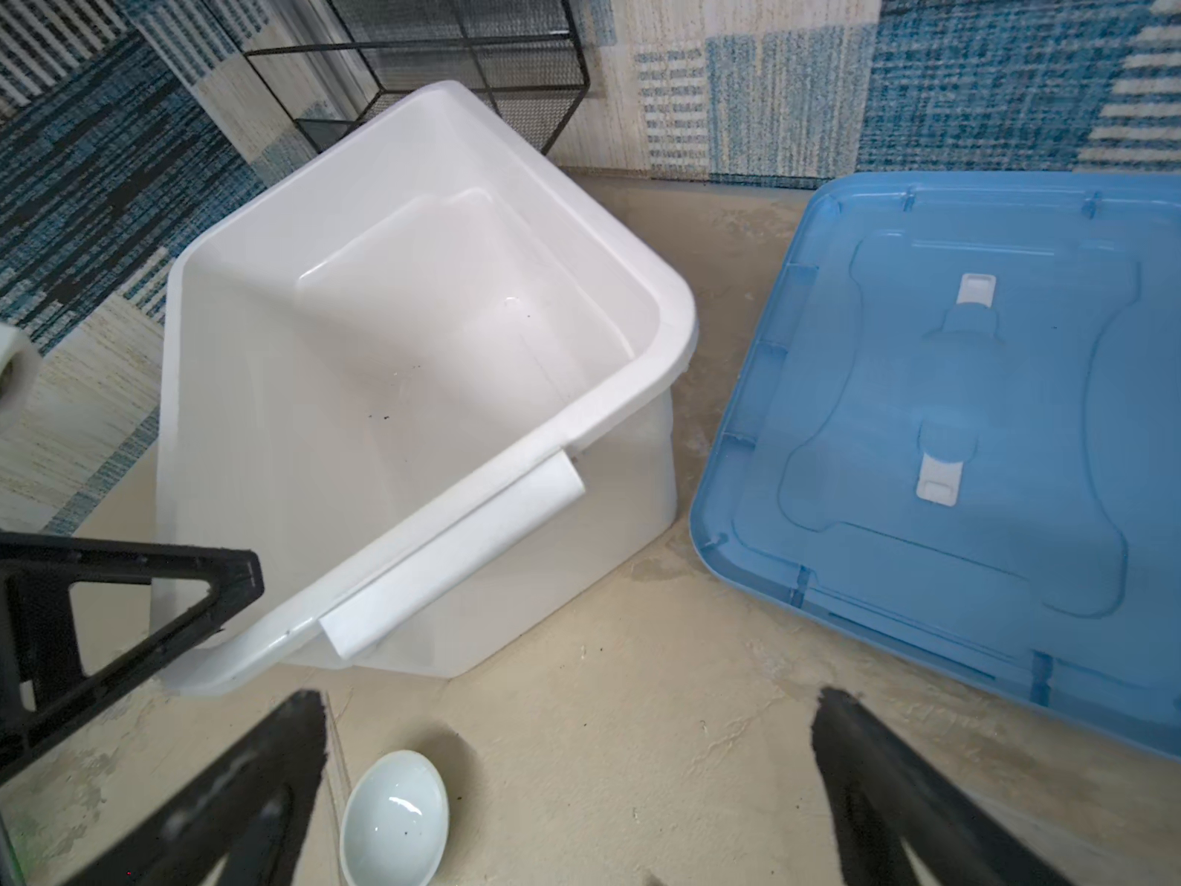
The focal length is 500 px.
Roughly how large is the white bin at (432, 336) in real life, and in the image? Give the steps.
Real size ≈ 36.4 cm
Opposite edges: (415, 93), (435, 675)
Size in pixels = √((435 - 415)² + (675 - 93)²) = 582 px
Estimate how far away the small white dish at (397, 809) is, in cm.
28.8
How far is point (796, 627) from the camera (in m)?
0.276
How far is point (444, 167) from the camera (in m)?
0.386
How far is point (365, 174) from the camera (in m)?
0.371
